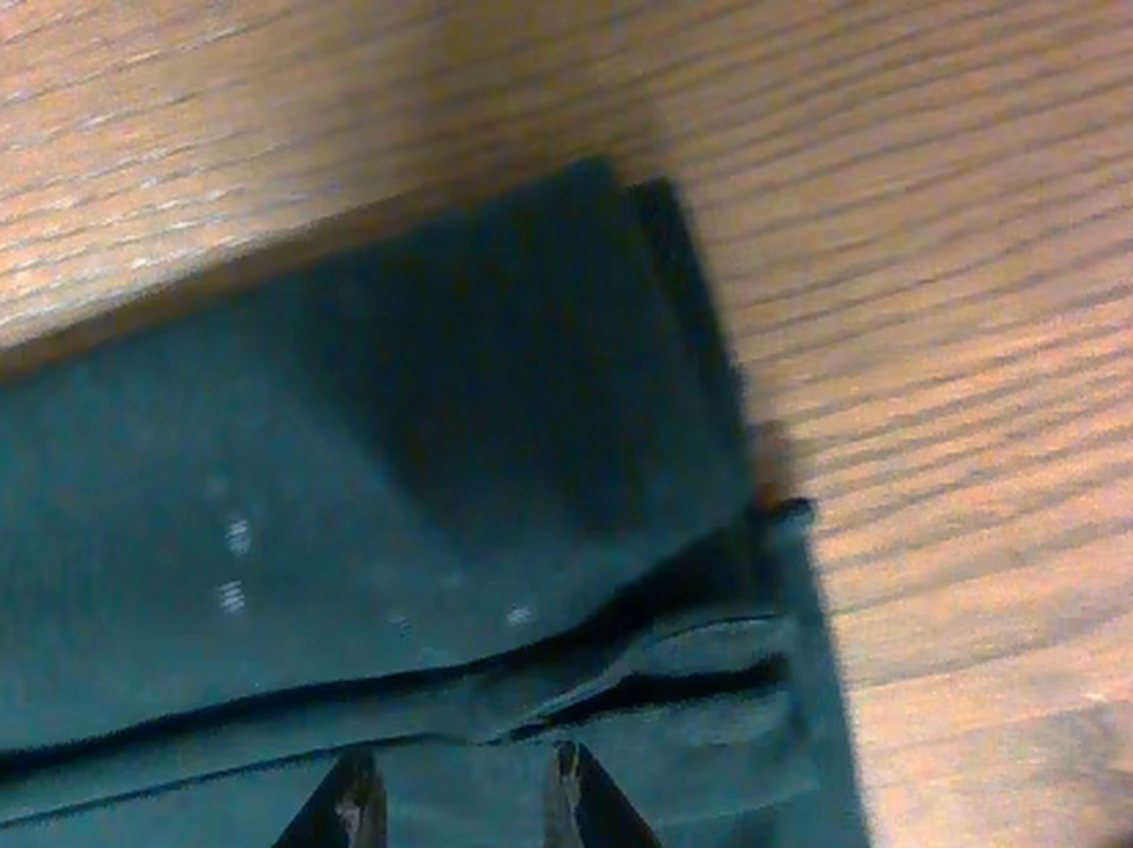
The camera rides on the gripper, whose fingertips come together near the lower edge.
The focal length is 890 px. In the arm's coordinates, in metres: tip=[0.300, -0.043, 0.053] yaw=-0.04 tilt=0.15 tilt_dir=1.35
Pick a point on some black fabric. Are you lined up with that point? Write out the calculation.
Black fabric: at (6, 660)
Where the gripper would land: (449, 602)
Gap right in the image: about -0.078 m
Gap up in the image: about -0.012 m
Image right, in the arm's axes = (cos(yaw), sin(yaw)) = (cos(-0.04), sin(-0.04)) = (0.999, -0.040)
Image up, in the arm's axes = (-sin(yaw), cos(yaw)) = (0.040, 0.999)
Move = gap right * image right + gap up * image up = -0.078 * (0.999, -0.040) + (-0.012) * (0.040, 0.999) = (-0.078, -0.009) m
New position = tip + move = (0.300, -0.043) + (-0.078, -0.009) = (0.222, -0.052) m
Length of the move = sqrt((-0.078)^2 + (-0.009)^2) = 0.079 m
Lined up (within 0.02 m)? 0.079 >= 0.02, so no
